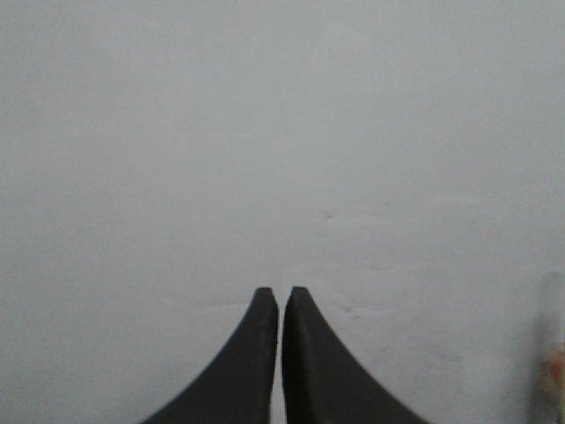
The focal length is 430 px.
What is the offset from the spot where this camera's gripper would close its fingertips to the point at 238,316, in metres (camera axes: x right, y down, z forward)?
(-0.021, 0.027, 0.098)

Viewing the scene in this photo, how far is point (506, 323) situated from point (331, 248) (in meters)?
0.105

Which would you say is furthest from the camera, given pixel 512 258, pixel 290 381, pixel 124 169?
pixel 512 258

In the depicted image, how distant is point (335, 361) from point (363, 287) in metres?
0.152

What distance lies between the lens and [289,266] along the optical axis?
8.61 inches

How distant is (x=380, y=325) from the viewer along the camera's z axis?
22.8 cm

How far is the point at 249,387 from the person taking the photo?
0.070m

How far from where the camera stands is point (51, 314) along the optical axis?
200mm

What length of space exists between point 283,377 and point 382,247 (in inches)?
5.29

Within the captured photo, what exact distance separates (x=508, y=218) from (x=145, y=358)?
0.200 meters

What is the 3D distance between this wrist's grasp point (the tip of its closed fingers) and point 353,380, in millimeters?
45

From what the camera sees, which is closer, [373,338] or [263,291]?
[263,291]

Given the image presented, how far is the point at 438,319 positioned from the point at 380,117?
11.0cm

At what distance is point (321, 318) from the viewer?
96mm

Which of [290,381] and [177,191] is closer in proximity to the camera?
[290,381]

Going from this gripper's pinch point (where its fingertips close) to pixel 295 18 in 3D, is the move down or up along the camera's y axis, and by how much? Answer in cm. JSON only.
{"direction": "up", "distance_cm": 12.3}

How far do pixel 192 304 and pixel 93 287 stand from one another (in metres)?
0.046

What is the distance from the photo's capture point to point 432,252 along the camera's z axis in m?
0.231

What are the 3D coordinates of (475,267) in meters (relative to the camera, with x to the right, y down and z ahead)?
(0.103, 0.039, 0.235)

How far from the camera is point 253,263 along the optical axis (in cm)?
21.5

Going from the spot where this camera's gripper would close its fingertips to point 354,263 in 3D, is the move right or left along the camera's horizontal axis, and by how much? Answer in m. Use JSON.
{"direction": "right", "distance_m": 0.037}

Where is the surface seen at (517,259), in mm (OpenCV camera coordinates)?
(127, 35, 239)

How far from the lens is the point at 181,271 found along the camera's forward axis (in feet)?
0.687

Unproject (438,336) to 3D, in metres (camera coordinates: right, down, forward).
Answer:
(0.082, 0.075, 0.231)

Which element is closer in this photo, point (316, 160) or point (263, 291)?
point (263, 291)

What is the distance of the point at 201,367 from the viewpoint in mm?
209

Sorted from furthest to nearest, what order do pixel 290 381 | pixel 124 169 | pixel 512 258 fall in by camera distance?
pixel 512 258 → pixel 124 169 → pixel 290 381
